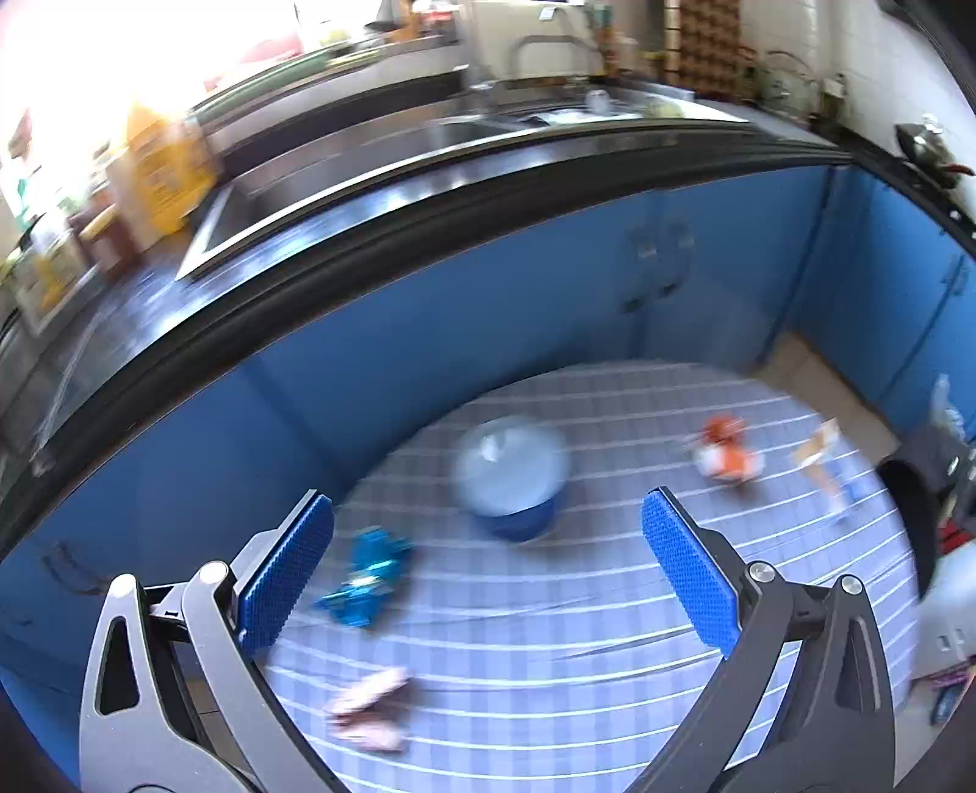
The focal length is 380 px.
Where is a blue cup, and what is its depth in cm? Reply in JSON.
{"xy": [513, 479], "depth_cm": 23.4}
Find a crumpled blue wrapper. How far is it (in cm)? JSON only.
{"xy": [366, 580], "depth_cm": 23.1}
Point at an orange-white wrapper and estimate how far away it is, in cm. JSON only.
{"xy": [726, 455], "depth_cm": 23.7}
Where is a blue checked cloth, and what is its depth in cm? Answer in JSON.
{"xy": [580, 641], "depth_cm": 20.5}
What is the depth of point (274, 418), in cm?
28.8
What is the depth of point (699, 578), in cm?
6.9
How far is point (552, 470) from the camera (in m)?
0.231
